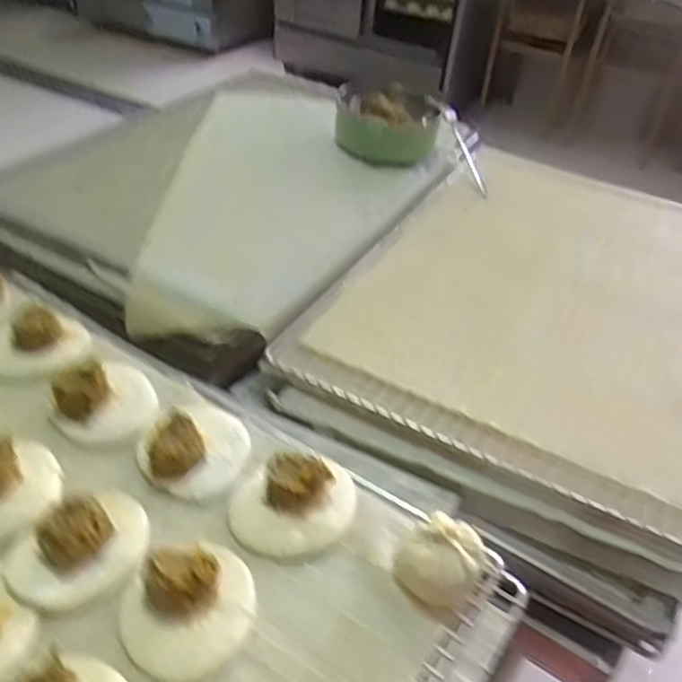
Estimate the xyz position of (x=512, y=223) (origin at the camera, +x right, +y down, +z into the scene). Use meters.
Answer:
(0.217, -0.148, 0.876)

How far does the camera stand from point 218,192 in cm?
83.0

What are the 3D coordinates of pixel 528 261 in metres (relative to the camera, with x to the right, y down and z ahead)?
(0.215, -0.091, 0.796)

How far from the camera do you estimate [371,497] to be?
52.2 cm

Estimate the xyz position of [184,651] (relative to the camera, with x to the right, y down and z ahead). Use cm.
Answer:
(-9.4, 18.6, 41.5)

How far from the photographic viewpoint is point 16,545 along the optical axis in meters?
0.46

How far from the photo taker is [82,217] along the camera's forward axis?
0.73 m

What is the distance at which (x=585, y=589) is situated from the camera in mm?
529

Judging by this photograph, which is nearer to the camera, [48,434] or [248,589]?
[248,589]

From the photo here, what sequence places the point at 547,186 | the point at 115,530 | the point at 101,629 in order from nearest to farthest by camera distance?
the point at 101,629 → the point at 115,530 → the point at 547,186

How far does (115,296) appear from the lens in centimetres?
69.1

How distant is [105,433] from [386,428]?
22.8 cm

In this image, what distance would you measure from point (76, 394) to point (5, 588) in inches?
6.13

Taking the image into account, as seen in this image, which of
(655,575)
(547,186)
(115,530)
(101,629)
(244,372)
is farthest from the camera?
(547,186)

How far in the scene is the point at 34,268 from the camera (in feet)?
2.44

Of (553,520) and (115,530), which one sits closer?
(115,530)

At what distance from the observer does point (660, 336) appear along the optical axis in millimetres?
723

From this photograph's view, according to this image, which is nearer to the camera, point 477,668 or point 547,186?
point 477,668

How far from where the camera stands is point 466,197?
3.089 feet

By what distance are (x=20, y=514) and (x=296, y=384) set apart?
24.2 centimetres

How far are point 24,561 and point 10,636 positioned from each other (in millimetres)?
49

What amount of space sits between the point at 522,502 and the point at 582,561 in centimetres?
6.2

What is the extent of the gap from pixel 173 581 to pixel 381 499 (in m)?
0.17
